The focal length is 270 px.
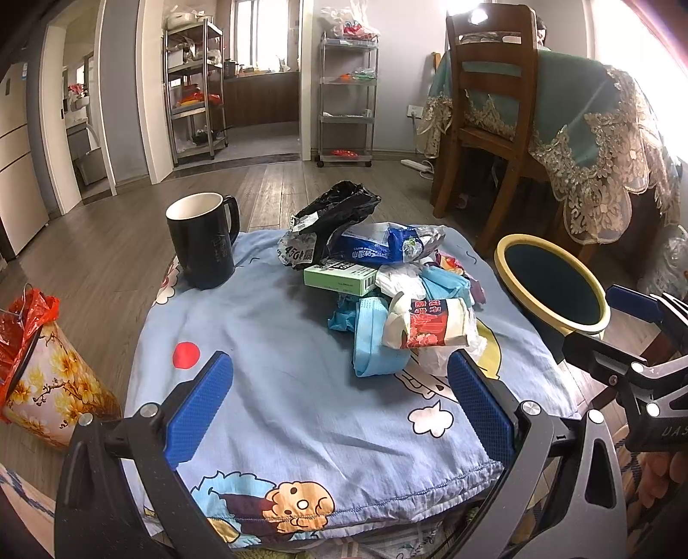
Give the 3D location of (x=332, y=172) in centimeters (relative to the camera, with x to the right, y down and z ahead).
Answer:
(-5.1, -63.2, 144.7)

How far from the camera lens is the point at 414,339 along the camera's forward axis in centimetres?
19.0

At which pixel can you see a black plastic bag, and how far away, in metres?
[340,207], 0.288 metres

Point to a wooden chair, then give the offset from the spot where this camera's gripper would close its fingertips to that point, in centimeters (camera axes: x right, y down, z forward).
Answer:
[492, 84], offset (47.6, -65.6, 42.4)

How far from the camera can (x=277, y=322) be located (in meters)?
0.302

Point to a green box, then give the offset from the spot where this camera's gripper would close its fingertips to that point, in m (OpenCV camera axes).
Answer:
(340, 277), offset (0.000, -0.038, 0.133)

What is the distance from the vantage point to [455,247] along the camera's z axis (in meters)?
0.420

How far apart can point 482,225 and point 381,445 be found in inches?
43.32

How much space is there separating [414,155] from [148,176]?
77.62 inches

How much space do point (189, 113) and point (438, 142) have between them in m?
1.889

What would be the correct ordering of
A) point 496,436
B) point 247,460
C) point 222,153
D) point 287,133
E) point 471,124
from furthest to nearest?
point 287,133
point 222,153
point 471,124
point 247,460
point 496,436

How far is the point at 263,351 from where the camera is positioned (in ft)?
0.878

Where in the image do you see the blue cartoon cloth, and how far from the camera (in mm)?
(267, 344), 276 mm

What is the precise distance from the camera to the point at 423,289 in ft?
0.949

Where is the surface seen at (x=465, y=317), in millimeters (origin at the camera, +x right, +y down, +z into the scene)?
(115, 33, 223)

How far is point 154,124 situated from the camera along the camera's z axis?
130.2cm

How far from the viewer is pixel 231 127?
2.733m

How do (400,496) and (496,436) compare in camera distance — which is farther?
(400,496)

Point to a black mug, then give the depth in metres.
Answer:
[204, 241], 0.295 metres

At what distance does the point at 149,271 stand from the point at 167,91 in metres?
1.748

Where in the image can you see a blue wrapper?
(387, 247)

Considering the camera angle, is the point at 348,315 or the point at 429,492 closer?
the point at 429,492

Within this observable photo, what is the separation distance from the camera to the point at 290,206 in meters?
1.086
